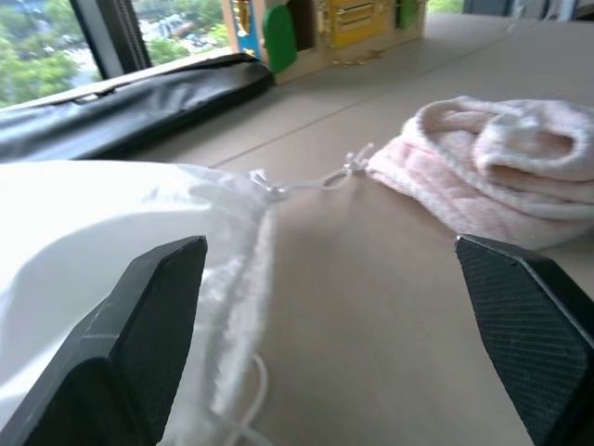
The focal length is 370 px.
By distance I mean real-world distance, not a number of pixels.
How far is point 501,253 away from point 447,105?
0.19 meters

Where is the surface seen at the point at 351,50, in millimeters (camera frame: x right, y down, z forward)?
(73, -236, 492)

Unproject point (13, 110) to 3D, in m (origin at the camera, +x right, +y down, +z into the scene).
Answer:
(-0.289, -0.117, 0.368)

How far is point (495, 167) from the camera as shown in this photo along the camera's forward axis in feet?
0.66

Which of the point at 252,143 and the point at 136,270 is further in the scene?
the point at 252,143

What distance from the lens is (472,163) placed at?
20.8cm

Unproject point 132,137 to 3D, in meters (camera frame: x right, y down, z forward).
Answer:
(-0.155, -0.082, 0.343)

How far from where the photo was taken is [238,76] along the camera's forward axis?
434 millimetres

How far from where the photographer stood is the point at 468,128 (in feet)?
0.75

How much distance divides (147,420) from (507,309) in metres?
0.07

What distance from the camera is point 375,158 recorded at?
0.842 ft

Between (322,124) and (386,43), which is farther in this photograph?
(386,43)

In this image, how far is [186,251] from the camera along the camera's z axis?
8.5 centimetres

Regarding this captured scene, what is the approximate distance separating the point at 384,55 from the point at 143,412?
1.796ft

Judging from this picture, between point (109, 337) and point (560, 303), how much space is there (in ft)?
0.24

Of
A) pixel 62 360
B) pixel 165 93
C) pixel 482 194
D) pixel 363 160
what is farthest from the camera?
pixel 165 93

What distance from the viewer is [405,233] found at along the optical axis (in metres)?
0.22

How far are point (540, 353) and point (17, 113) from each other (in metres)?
0.46

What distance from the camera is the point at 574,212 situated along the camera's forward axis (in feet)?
0.61

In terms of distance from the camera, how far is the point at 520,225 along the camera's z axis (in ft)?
0.62

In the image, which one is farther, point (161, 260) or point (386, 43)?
point (386, 43)

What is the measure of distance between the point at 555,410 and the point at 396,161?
192 millimetres

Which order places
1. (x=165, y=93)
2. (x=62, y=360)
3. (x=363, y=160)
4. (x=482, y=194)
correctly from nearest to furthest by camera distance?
(x=62, y=360)
(x=482, y=194)
(x=363, y=160)
(x=165, y=93)
